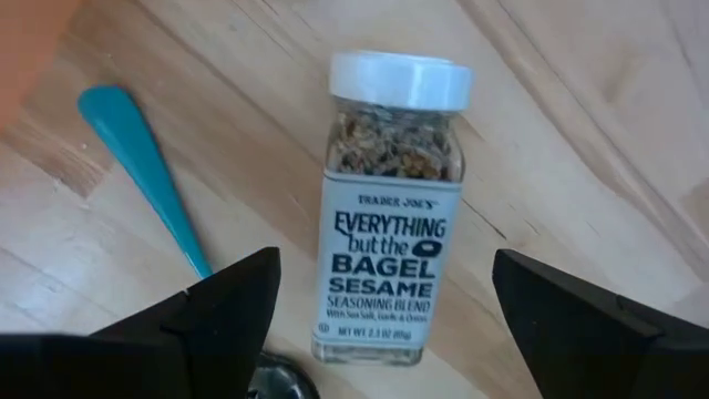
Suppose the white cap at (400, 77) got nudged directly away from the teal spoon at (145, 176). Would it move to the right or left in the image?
Right.
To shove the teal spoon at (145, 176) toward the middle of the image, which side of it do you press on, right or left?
Left.
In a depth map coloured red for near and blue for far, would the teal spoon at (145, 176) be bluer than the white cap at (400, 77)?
Yes.
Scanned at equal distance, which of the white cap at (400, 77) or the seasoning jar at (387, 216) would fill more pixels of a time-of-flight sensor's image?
The seasoning jar.
